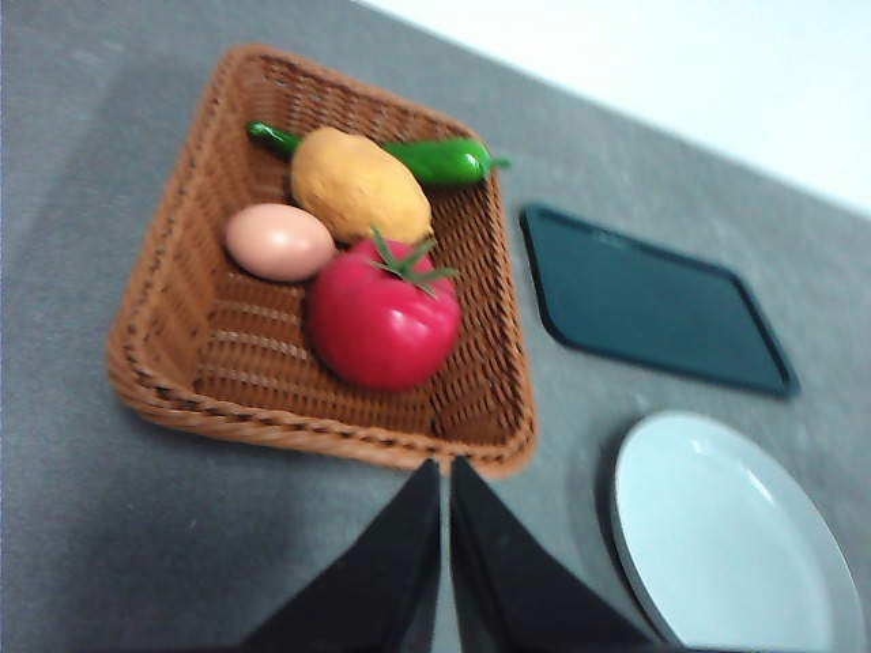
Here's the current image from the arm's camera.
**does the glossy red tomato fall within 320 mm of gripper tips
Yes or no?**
yes

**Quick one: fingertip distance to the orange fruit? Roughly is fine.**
274 mm

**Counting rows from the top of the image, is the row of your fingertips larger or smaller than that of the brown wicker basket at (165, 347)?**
larger

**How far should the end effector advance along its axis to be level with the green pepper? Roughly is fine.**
332 mm

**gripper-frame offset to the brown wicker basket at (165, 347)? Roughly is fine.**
126 mm to the left, 35 mm down, 152 mm forward

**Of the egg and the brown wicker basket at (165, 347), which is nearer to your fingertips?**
the brown wicker basket

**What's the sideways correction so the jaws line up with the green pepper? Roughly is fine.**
6 mm to the left

